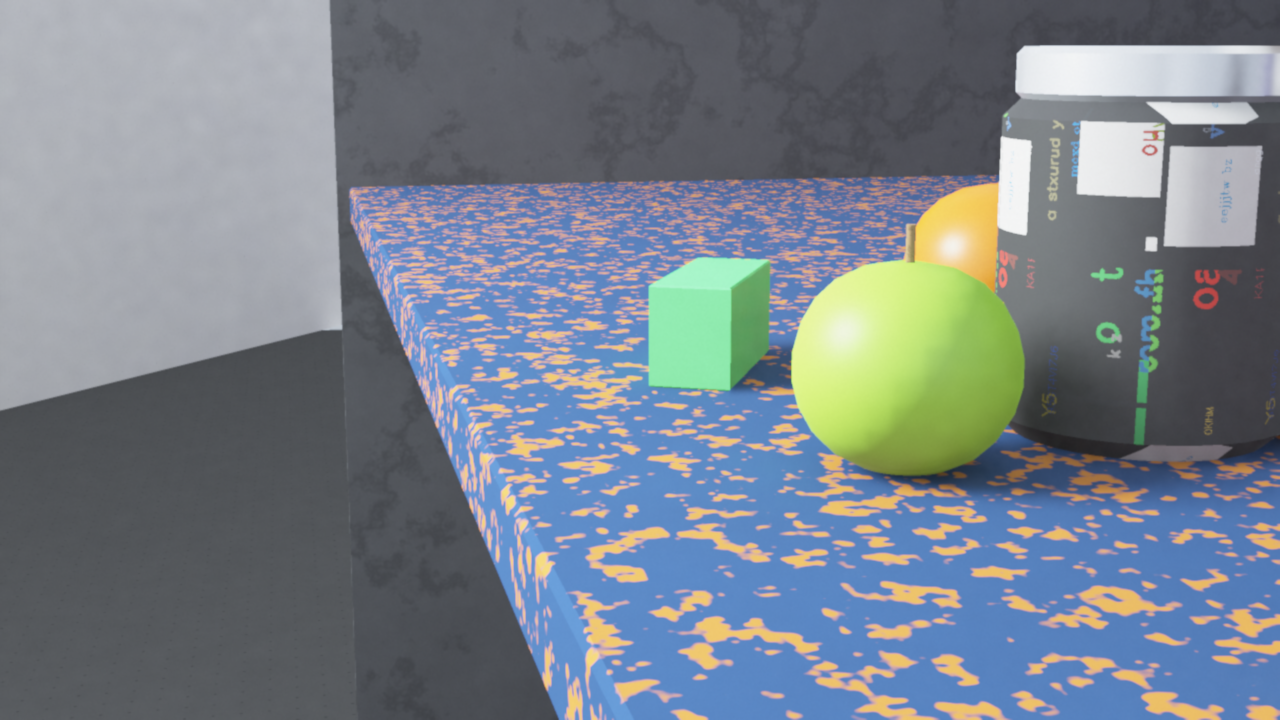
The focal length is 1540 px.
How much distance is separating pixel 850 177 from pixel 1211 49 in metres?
0.999

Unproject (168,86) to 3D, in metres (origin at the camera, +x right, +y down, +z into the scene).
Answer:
(-1.282, -0.743, 4.192)

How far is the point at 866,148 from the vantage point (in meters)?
1.397

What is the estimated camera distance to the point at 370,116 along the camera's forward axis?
1294 mm

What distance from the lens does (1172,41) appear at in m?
1.445

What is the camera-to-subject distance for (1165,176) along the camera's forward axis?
40.8cm

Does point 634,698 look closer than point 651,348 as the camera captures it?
Yes

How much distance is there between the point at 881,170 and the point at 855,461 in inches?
40.59

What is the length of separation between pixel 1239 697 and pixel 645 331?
378 mm

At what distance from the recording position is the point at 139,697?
6.885ft

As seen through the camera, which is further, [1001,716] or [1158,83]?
[1158,83]

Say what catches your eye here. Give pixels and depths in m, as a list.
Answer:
- jar (1144,248): 0.413 m

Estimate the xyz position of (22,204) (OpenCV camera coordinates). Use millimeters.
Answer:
(-1516, -382, 3787)

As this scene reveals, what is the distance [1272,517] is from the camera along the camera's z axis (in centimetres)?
37.7

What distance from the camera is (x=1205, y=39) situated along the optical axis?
1.452 m

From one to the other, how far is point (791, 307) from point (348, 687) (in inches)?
62.67

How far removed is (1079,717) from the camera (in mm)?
264

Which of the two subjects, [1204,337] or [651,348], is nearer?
[1204,337]
